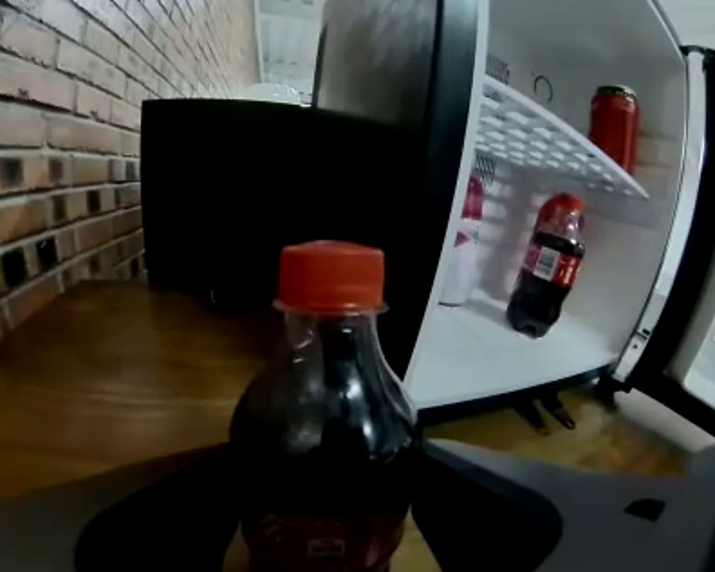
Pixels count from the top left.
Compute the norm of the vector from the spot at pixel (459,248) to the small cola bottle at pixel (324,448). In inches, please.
Approximately 10.9 inches.
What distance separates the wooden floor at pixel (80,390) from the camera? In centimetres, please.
The camera is 15.7 centimetres from the wooden floor at pixel (80,390).
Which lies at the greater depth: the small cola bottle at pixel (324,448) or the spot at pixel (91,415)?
The spot at pixel (91,415).
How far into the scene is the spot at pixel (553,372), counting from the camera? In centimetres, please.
The camera is 23.9 centimetres from the spot at pixel (553,372).
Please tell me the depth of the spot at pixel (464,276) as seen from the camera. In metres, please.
Approximately 0.318 metres.
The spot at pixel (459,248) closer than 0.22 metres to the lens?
no
